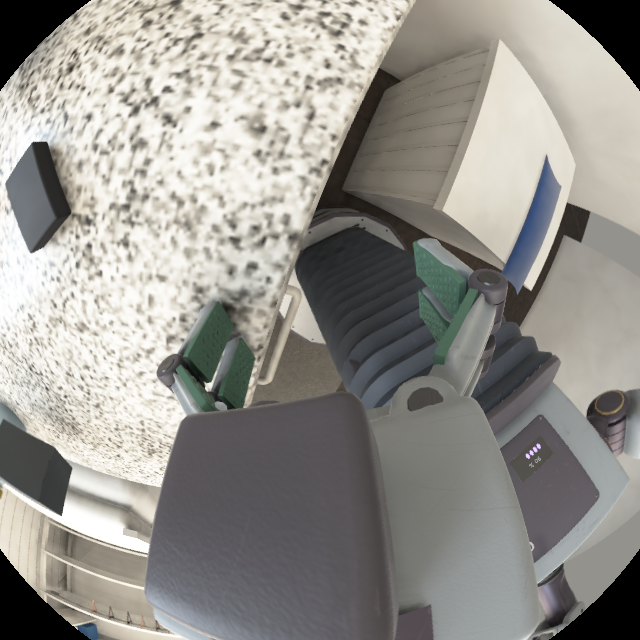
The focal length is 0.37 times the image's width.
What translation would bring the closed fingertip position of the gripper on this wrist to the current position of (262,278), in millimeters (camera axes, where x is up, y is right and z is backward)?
(17, -35, 2)

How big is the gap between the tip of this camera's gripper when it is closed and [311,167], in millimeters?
78

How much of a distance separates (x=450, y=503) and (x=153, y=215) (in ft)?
0.52

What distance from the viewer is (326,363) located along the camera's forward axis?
57.60 inches

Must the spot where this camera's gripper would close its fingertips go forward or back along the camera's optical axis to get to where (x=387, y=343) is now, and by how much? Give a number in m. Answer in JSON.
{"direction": "forward", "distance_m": 0.212}

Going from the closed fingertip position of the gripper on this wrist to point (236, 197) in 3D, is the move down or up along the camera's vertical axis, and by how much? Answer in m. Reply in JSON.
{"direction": "up", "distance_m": 0.056}

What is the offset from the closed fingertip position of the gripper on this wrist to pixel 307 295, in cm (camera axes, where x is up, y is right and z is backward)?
(6.0, -3.6, -51.3)

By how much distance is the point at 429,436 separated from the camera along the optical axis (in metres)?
0.04

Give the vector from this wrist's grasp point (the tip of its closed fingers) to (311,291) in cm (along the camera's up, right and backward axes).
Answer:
(6.6, -2.4, -46.7)

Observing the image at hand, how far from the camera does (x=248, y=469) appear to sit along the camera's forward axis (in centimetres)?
2.4

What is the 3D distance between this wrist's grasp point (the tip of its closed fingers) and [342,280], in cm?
42.3

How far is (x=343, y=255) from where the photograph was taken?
0.64 metres

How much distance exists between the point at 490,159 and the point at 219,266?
59.5 centimetres

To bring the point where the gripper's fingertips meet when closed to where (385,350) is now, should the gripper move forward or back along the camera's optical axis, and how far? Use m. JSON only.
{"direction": "forward", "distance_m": 0.197}

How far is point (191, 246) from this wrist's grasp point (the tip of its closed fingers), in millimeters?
83

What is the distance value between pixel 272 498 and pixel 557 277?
9.967 feet

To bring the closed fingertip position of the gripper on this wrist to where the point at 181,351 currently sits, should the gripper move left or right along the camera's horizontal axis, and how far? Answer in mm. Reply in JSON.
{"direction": "left", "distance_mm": 68}

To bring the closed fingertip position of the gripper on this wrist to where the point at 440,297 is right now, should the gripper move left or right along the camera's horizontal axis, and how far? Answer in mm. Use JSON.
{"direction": "right", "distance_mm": 52}

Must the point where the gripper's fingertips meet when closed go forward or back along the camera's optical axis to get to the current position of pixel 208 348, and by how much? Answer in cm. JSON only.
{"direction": "back", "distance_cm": 2.5}

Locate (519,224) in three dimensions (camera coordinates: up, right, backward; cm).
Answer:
(26.8, 56.0, -46.1)
